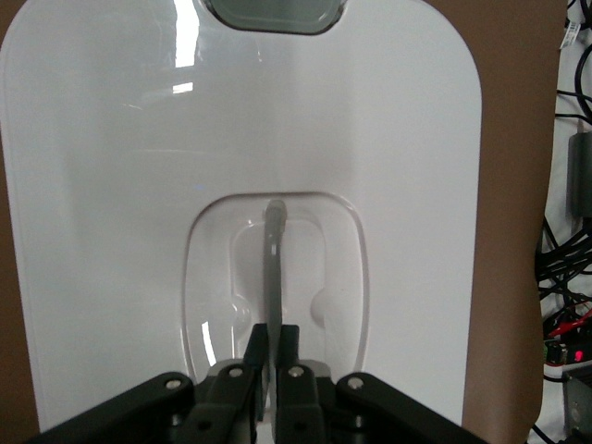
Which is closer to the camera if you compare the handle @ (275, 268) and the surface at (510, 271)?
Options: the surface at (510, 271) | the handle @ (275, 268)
the handle @ (275, 268)
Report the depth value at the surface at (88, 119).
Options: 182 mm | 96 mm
182 mm
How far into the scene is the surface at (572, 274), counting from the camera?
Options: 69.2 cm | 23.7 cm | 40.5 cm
40.5 cm
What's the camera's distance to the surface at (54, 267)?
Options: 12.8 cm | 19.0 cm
19.0 cm
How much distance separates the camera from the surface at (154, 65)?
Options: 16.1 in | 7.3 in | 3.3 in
7.3 in
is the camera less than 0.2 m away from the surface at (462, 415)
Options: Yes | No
No
